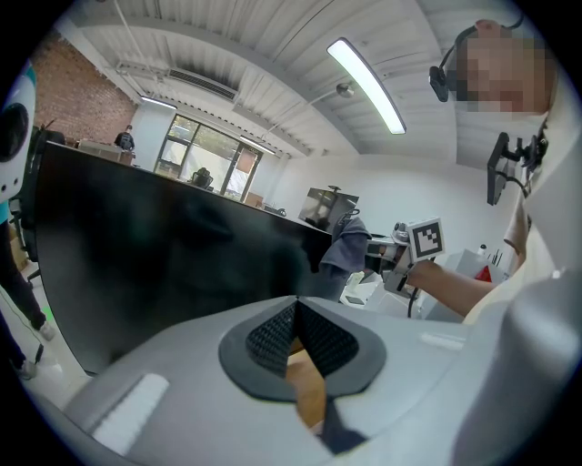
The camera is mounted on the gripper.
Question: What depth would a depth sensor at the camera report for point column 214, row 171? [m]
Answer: Depth: 4.14 m.

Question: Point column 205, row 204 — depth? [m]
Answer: Maybe 0.13 m.

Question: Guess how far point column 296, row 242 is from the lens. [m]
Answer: Its depth is about 0.22 m.

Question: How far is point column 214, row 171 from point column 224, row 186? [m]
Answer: About 0.61 m, straight-line.

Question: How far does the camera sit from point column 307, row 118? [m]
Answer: 2.23 m from the camera.

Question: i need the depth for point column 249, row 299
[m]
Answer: Estimated at 0.19 m.

